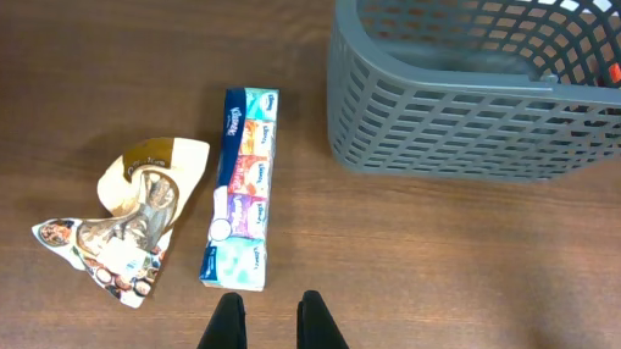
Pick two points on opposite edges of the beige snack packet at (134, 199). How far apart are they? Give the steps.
Real size ≈ 19.1 cm
Edge pixels: (83, 270), (180, 138)
Apparent size = √((180 − 83)² + (270 − 138)²) = 164 px
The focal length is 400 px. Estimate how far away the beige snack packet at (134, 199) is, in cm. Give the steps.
Depth = focal length × real size ÷ apparent size = 400 × 19.1 ÷ 164 = 46.6 cm
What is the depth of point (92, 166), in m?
0.539
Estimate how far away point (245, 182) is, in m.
0.493
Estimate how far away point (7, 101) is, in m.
0.564
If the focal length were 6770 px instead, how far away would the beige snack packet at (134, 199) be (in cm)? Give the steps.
Depth = focal length × real size ÷ apparent size = 6770 × 19.1 ÷ 164 = 788.5 cm
